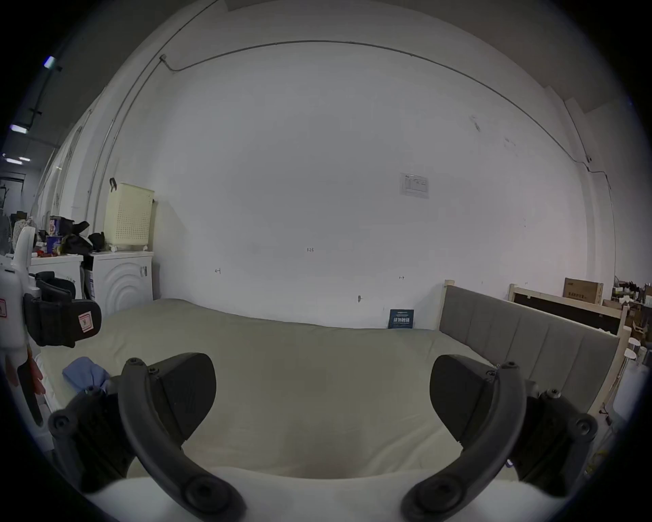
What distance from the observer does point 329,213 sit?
1.189 m

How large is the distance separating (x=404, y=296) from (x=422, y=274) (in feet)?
0.651

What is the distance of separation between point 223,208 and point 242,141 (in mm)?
533

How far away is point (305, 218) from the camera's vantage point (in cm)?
119.3

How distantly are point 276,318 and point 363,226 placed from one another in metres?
0.820

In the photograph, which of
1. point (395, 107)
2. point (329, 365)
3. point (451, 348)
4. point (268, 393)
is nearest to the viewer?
point (268, 393)

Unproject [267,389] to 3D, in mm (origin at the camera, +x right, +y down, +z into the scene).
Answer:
(-189, 409, 514)

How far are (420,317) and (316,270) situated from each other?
789 millimetres

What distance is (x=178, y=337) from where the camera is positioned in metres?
0.680

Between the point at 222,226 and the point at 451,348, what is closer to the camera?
the point at 451,348

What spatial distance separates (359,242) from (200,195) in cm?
120.4

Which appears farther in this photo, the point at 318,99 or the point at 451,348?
the point at 318,99

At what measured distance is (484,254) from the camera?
1.181 meters

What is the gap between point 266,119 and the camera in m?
1.168

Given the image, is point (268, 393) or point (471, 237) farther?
point (471, 237)

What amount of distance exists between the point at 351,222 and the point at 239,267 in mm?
792

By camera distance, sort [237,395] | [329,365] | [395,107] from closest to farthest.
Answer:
[237,395] < [329,365] < [395,107]

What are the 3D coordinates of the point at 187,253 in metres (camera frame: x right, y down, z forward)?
(-1.043, -0.059, 1.212)

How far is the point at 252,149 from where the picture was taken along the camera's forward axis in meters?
1.179

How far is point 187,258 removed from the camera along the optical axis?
47.74 inches

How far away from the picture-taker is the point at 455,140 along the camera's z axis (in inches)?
44.75

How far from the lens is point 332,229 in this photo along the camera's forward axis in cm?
119.3

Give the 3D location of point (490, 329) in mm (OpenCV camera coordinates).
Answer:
(754, 311, 636)
